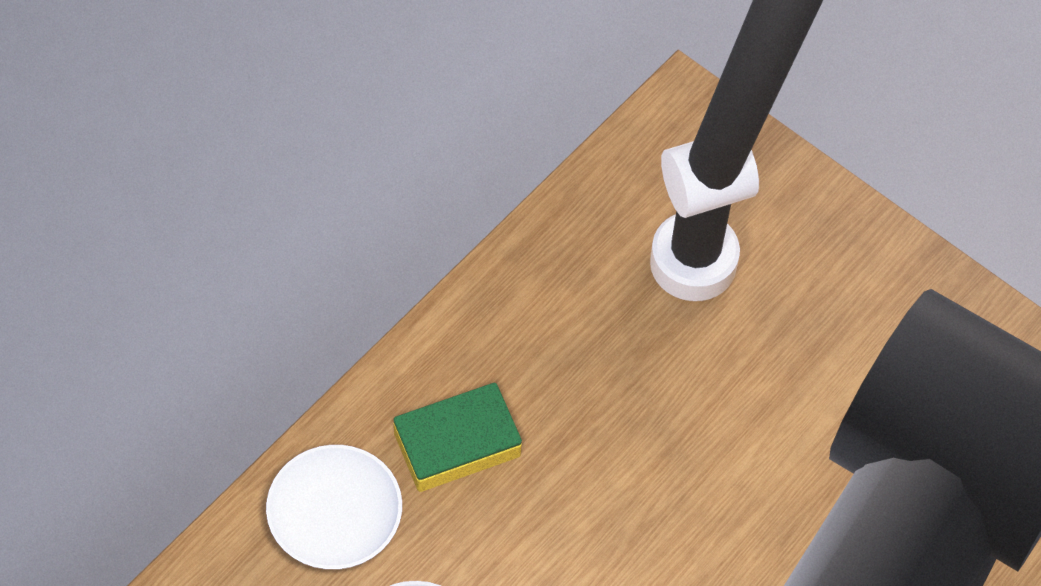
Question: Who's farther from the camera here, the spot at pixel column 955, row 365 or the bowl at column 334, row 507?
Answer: The bowl at column 334, row 507

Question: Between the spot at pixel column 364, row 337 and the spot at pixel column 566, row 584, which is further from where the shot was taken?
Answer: The spot at pixel column 364, row 337

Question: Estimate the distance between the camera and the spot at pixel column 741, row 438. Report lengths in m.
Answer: Around 2.09 m

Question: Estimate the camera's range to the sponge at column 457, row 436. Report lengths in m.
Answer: Around 2.05 m

